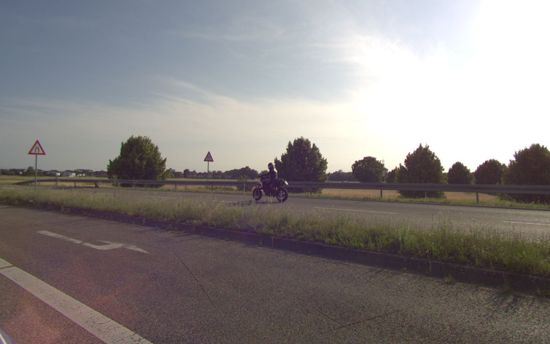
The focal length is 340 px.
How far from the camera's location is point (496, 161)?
255ft

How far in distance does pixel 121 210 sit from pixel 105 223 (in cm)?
93

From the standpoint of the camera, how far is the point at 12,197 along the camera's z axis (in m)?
17.5

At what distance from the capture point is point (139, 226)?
371 inches

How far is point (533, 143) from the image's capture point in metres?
37.4

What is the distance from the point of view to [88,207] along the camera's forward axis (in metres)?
12.1

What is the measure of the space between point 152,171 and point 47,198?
21830 mm

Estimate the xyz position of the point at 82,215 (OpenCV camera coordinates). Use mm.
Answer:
(-6536, 1421, 11720)

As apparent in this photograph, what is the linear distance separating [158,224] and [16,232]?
360cm

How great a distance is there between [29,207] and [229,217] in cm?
1173

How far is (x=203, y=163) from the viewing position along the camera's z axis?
24.9 m

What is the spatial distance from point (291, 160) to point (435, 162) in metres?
13.5

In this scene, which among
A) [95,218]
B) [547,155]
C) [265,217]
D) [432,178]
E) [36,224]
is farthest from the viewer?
[547,155]

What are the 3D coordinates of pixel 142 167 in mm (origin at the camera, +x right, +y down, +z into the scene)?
(-13497, -485, 35055)

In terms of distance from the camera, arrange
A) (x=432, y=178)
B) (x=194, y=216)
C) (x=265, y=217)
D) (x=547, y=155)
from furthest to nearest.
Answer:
(x=547, y=155), (x=432, y=178), (x=194, y=216), (x=265, y=217)

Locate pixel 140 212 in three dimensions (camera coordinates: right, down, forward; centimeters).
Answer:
(-404, 118, 1038)

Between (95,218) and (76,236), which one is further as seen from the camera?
(95,218)

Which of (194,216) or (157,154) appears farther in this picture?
(157,154)

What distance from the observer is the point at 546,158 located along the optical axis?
3526 centimetres

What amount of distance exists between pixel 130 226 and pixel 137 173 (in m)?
27.3

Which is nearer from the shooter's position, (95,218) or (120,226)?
(120,226)

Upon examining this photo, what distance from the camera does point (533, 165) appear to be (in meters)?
35.7

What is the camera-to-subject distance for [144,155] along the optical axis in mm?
35744
